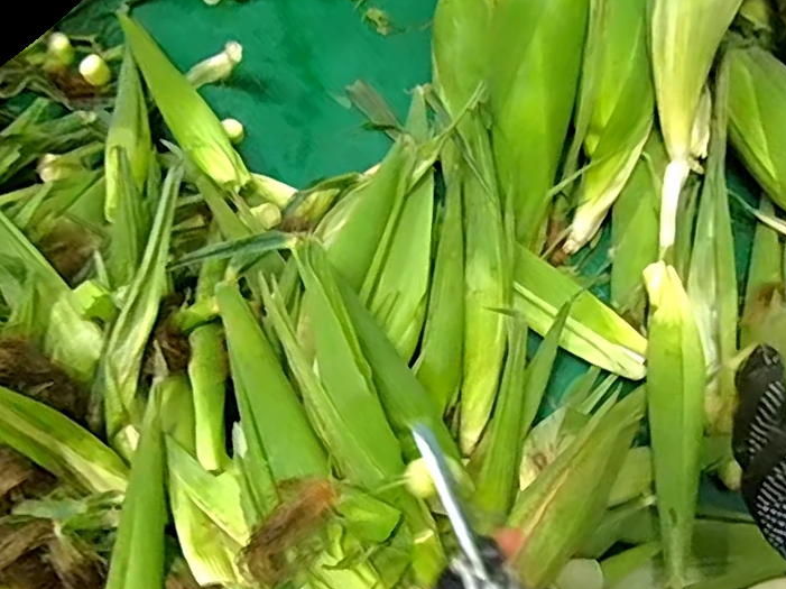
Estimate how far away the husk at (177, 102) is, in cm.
54.9
